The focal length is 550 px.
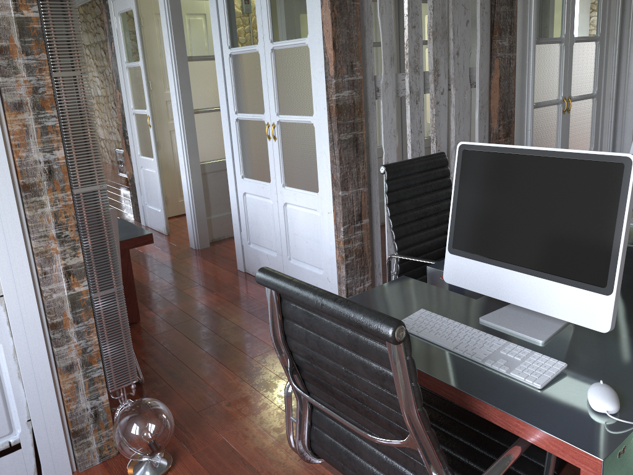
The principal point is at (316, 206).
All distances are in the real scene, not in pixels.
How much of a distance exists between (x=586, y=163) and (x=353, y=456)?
2.92 feet

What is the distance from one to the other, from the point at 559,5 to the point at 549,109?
683 millimetres

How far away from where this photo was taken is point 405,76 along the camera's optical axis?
9.34ft

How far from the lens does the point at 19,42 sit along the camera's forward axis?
177cm

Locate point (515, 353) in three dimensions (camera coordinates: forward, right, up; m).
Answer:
(1.32, 0.48, -0.35)

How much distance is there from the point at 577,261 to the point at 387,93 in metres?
1.63

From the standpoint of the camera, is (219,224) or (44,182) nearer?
(44,182)

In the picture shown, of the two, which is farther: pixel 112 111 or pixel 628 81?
pixel 112 111

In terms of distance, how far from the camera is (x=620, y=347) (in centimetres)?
135

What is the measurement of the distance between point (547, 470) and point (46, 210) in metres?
1.70

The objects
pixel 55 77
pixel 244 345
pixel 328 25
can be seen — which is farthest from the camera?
pixel 244 345

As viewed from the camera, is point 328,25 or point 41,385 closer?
point 41,385

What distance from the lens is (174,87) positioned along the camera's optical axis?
4406 millimetres

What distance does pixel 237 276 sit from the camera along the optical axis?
4.06m

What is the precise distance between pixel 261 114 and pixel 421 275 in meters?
1.63

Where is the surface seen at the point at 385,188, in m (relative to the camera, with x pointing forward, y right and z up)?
(2.37, 0.30, 0.08)

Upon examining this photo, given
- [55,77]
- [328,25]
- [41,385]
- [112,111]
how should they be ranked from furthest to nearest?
[112,111] > [328,25] > [41,385] > [55,77]

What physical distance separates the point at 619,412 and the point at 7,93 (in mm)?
1909

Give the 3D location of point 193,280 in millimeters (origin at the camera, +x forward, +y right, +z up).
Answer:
(4028, -907, -541)

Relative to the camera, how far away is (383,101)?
2753mm

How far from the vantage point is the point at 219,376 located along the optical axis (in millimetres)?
2716

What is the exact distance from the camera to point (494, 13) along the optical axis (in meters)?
3.20

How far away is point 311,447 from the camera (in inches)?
57.2
